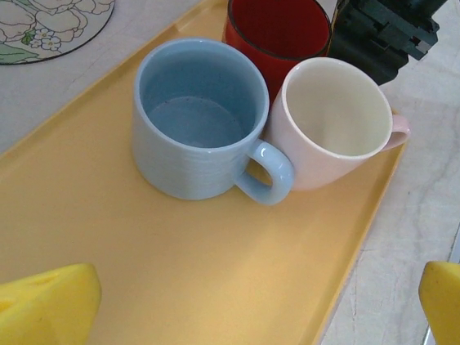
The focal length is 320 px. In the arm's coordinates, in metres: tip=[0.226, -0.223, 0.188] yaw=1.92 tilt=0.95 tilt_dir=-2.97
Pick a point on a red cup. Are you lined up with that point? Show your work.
Red cup: pixel (274, 24)
Going straight down, the gripper lands at: (203, 307)
Error right in the image ~ 0.040 m
Error up in the image ~ 0.226 m
Image right, in the arm's axes = (cos(yaw), sin(yaw)) = (cos(1.92), sin(1.92)) = (-0.342, 0.940)
Image up, in the arm's axes = (-sin(yaw), cos(yaw)) = (-0.940, -0.342)
Move = error right * image right + error up * image up = 0.040 * (-0.342, 0.940) + 0.226 * (-0.940, -0.342) = (-0.226, -0.040) m
New position = tip + move = (0.226, -0.223) + (-0.226, -0.040) = (0.000, -0.263) m
Distance to move = sqrt((-0.226)**2 + (-0.040)**2) = 0.230 m
Lined up (within 0.02 m)? 0.230 >= 0.02, so no
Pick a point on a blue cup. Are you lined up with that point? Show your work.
Blue cup: pixel (200, 118)
Going straight down, the gripper lands at: (203, 307)
Error right in the image ~ -0.014 m
Error up in the image ~ 0.156 m
Image right, in the arm's axes = (cos(yaw), sin(yaw)) = (cos(1.92), sin(1.92)) = (-0.342, 0.940)
Image up, in the arm's axes = (-sin(yaw), cos(yaw)) = (-0.940, -0.342)
Move = error right * image right + error up * image up = -0.014 * (-0.342, 0.940) + 0.156 * (-0.940, -0.342) = (-0.142, -0.067) m
New position = tip + move = (0.226, -0.223) + (-0.142, -0.067) = (0.084, -0.290) m
Distance to move = sqrt((-0.142)**2 + (-0.067)**2) = 0.157 m
Lined up (within 0.02 m)? 0.157 >= 0.02, so no
